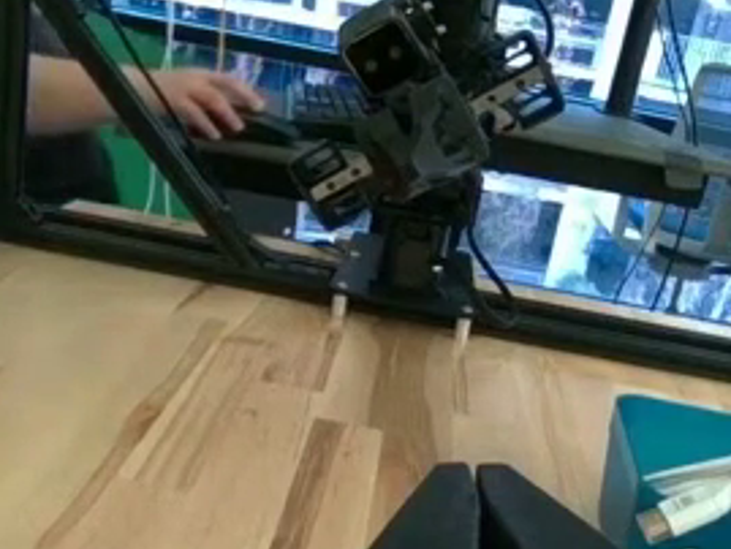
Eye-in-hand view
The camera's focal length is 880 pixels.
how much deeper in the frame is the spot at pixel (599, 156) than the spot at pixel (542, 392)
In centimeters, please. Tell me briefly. By about 44 centimetres.
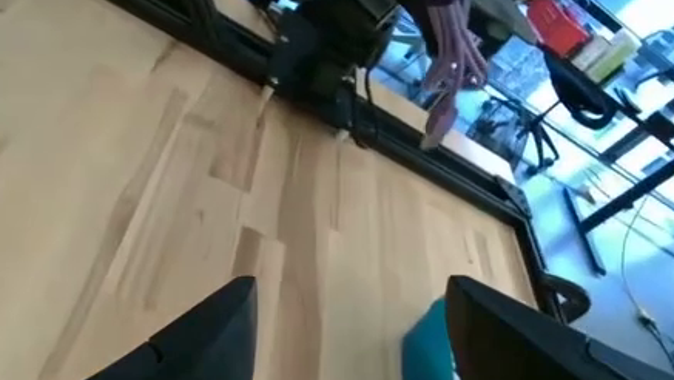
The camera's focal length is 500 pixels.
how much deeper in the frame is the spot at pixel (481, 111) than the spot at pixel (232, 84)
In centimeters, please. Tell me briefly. By about 272 centimetres.
